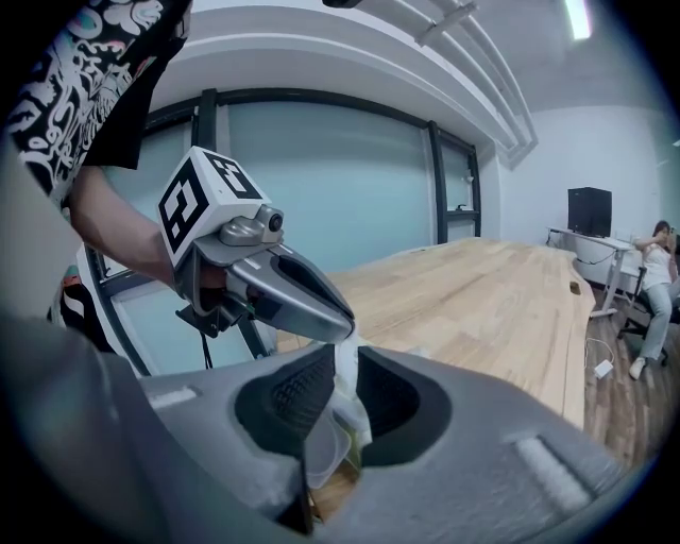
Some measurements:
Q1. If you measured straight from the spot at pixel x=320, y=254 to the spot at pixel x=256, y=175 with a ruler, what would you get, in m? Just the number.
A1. 0.604

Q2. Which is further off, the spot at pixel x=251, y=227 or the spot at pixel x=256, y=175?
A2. spot at pixel x=256, y=175

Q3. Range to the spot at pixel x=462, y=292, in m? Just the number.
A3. 0.346

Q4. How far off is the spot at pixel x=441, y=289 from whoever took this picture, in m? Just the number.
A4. 0.381

